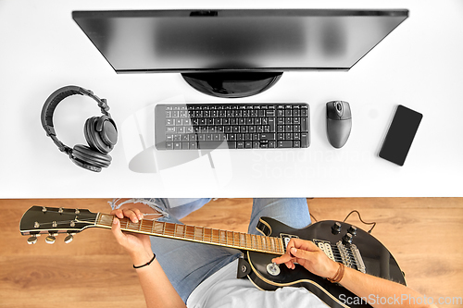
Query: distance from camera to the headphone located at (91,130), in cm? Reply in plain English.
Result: The distance from the camera to the headphone located at (91,130) is 67.8cm.
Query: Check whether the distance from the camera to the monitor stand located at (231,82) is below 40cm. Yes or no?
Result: no
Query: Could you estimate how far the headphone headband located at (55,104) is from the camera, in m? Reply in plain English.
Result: In this image, the depth of the headphone headband located at (55,104) is roughly 0.725m.
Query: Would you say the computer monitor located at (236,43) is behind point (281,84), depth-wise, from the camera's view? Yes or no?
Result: no
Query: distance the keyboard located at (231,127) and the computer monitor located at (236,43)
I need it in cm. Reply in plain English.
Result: The direct distance between the keyboard located at (231,127) and the computer monitor located at (236,43) works out to 25.6cm.
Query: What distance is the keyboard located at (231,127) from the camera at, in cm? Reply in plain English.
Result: The distance between the lens and the keyboard located at (231,127) is 78.0cm.
